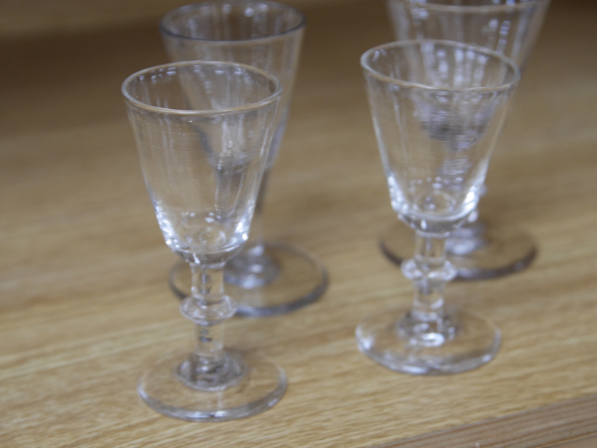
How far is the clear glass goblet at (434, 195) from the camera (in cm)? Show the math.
Edge pixels: (440, 39), (434, 374)
True size ~ 13.3 cm
Size in pixels = sqrt((440 - 434)**2 + (374 - 39)**2) = 335 px
Focal length ~ 1600 px
Distance from the camera = focal length * true size / size in pixels = 1600 * 13.3 / 335 = 63.5 cm
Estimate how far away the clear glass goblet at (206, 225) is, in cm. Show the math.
Edge pixels: (201, 60), (206, 420)
True size ~ 13.6 cm
Size in pixels = sqrt((206 - 201)**2 + (420 - 60)**2) = 360 px
Distance from the camera = focal length * true size / size in pixels = 1600 * 13.6 / 360 = 60.4 cm
